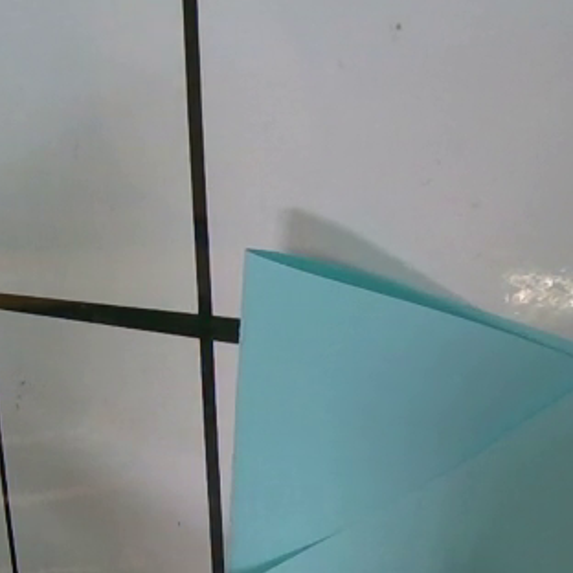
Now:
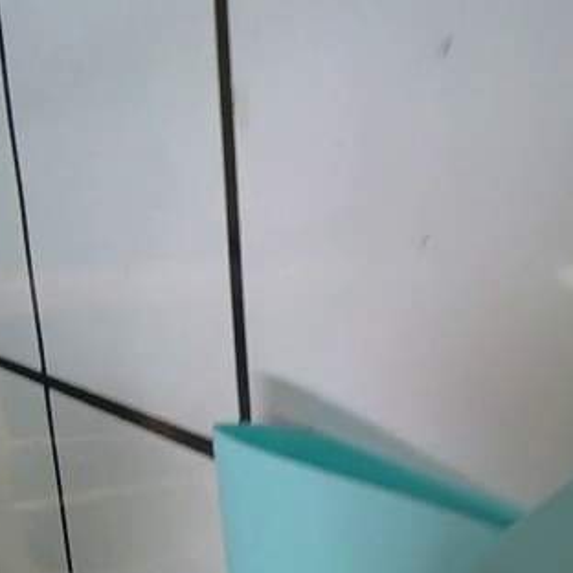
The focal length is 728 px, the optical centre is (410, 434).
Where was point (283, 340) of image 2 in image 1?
[248, 180]
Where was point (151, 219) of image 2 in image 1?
[104, 85]
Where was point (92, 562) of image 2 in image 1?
[32, 492]
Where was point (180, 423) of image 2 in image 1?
[133, 305]
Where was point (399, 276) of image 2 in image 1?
[376, 75]
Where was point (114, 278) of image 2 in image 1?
[62, 162]
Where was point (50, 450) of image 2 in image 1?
out of view
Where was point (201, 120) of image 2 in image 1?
out of view
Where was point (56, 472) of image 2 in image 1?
out of view
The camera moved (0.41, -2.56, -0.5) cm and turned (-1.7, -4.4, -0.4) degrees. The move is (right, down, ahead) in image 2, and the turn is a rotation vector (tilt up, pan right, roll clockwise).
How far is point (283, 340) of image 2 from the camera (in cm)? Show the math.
Same point in image 1: (248, 180)
Lens distortion: small
Without the rotation = (248, 180) rotated by (1.7, 4.4, 0.4) degrees = (306, 158)
Parallax in y = 158 - 340 = -182 px
Pixels from centre = 158 - 434 = -276 px
Depth = (focal length * move down - pixels from centre * move ahead) / parallax = (728 * (-2.56) - (-276) * (-0.5)) / (-182) = (-1863.68 - 138) / (-182) = -2001.68 / (-182) = 11.0 cm
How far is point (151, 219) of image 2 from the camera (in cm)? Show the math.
Same point in image 1: (104, 85)
Lens distortion: small
Without the rotation = (104, 85) rotated by (1.7, 4.4, 0.4) degrees = (166, 67)
Parallax in y = 67 - 219 = -152 px
Pixels from centre = 67 - 434 = -367 px
Depth = (focal length * move down - pixels from centre * move ahead) / parallax = (728 * (-2.56) - (-367) * (-0.5)) / (-152) = (-1863.68 - 183.5) / (-152) = -2047.18 / (-152) = 13.5 cm
